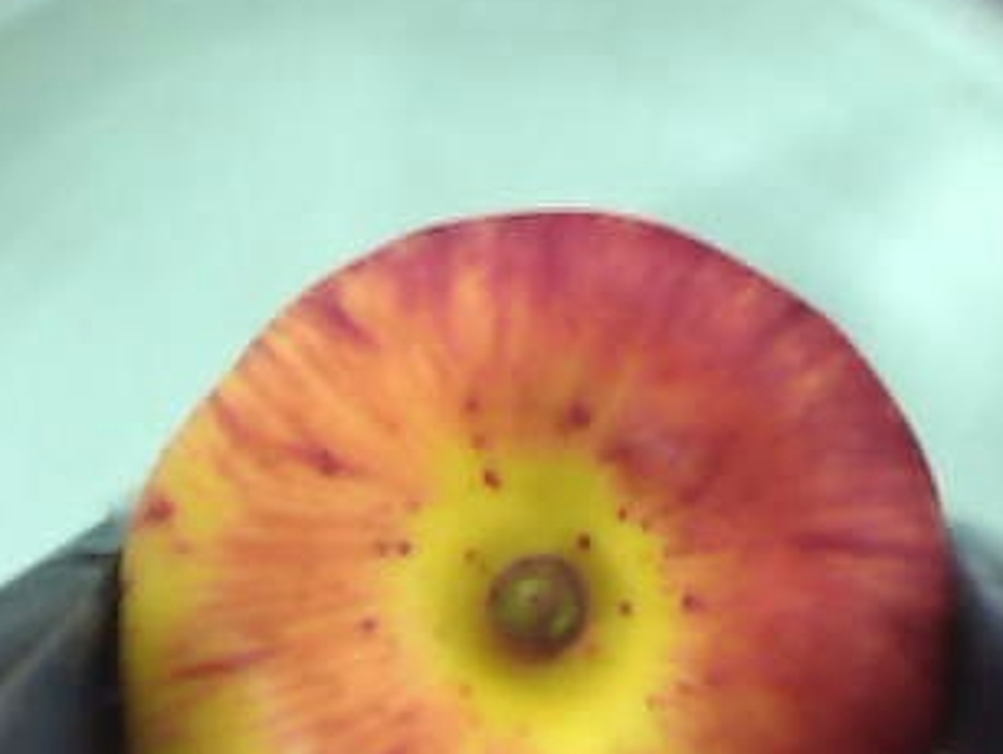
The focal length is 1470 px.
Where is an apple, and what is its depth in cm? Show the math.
Position in the image: (545, 575)
Endpoints: (121, 649), (952, 601)
Span in the image = sqrt((952 - 121)**2 + (649 - 601)**2) = 832 px
Actual span ~ 6.1 cm
Distance from the camera = focal length * actual span / span in the image = 1470 * 6.1 / 832 = 10.8 cm
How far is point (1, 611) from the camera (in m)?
0.11
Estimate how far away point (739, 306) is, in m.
0.11
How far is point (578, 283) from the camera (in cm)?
10.9
